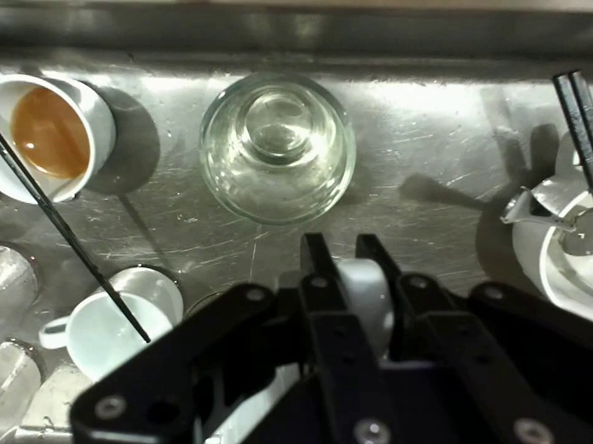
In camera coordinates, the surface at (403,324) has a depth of 12.2 centimetres.
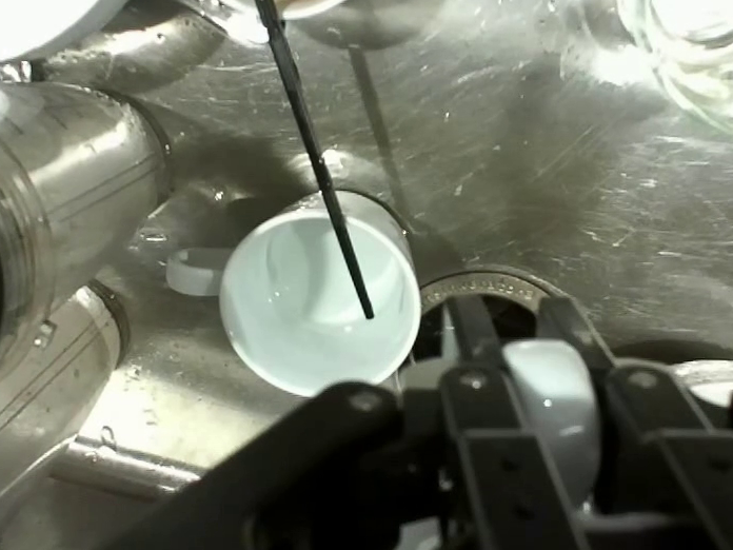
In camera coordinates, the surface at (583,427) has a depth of 12.8 centimetres.
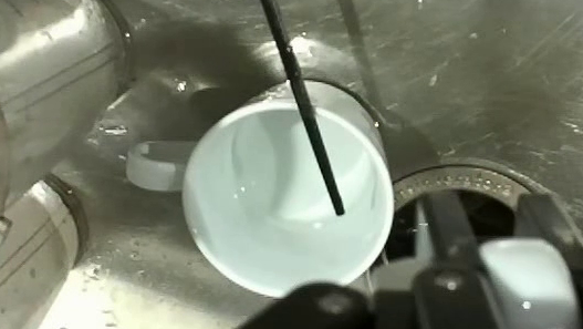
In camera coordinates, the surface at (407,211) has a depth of 40.4 centimetres.
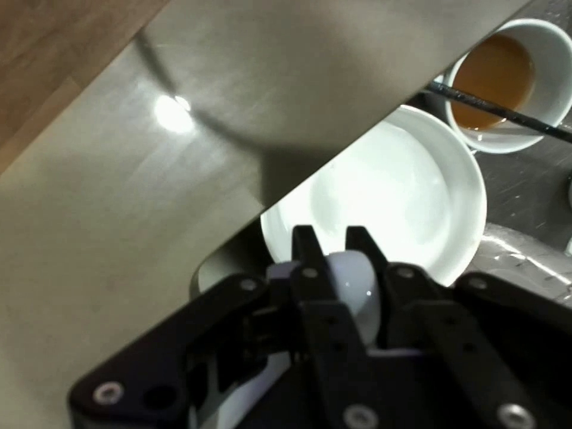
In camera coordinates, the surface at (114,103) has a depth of 18.6 centimetres.
